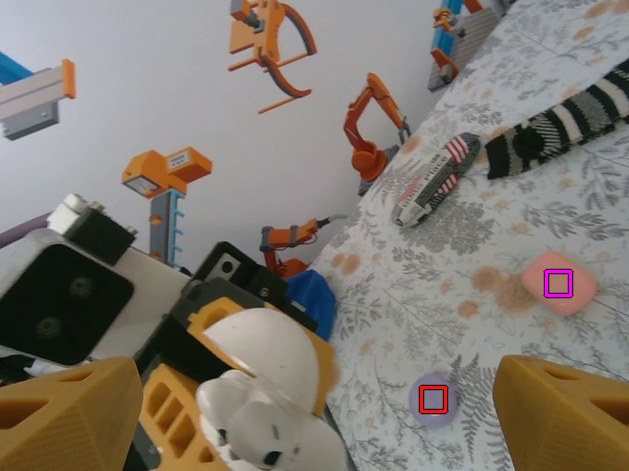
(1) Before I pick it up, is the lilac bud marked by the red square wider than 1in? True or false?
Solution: true
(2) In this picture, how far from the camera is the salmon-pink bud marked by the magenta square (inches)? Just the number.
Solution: 13.4
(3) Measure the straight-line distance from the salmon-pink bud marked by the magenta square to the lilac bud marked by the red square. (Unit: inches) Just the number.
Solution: 6.2
